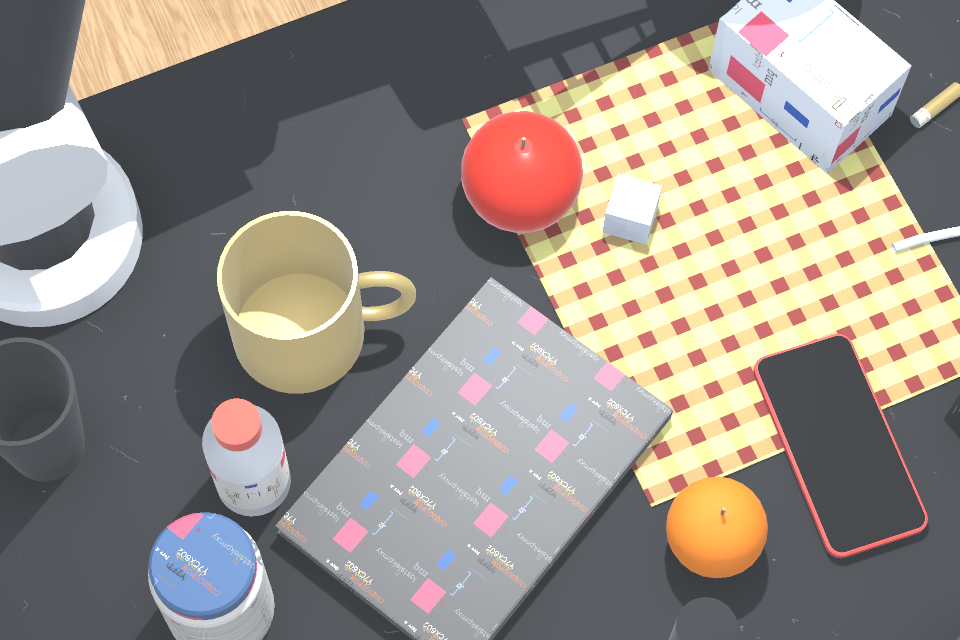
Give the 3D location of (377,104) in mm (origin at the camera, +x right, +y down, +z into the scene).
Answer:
(-74, -155, 1467)

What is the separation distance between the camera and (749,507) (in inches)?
50.99

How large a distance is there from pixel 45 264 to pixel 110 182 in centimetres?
7.6

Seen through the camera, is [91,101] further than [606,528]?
Yes

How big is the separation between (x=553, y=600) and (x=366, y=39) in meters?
0.438

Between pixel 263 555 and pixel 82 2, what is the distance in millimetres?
390

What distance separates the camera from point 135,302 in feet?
4.613

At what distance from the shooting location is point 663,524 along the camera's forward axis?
53.07 inches

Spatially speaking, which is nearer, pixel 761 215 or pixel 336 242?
pixel 336 242

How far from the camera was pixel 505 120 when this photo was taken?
54.39 inches

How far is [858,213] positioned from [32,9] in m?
0.609

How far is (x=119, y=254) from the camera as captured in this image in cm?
138.2

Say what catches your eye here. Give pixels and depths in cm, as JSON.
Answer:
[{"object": "cup", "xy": [36, 408], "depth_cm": 136.3}, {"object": "mug", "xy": [298, 296], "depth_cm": 140.4}]

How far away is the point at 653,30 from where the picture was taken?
149.3 centimetres

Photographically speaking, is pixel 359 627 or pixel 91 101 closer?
pixel 359 627

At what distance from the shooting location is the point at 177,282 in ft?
4.633

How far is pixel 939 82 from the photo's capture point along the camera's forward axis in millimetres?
1478

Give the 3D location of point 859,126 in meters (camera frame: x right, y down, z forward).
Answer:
(0.262, -0.134, 1.414)
